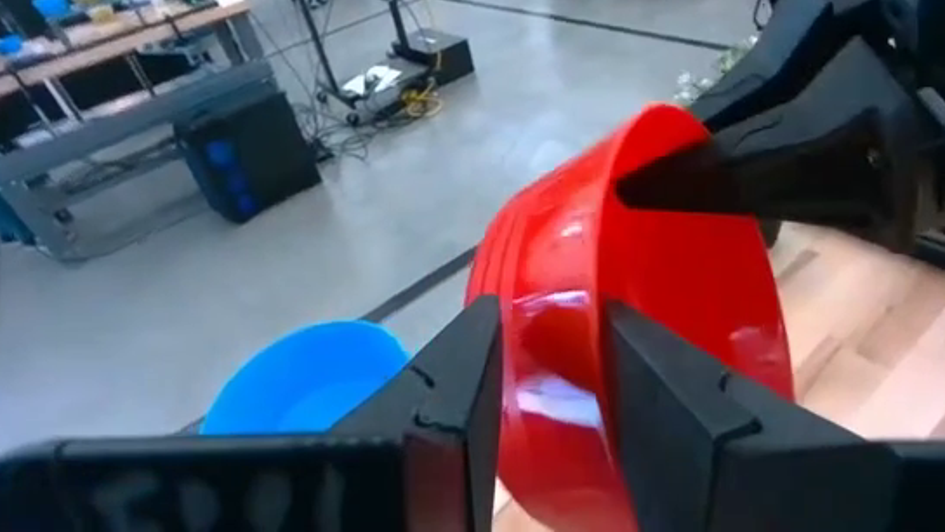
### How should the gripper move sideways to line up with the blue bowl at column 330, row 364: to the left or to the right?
left

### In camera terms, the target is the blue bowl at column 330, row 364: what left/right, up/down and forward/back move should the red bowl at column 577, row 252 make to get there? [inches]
left by 4.9 inches; down by 3.3 inches; forward by 9.8 inches

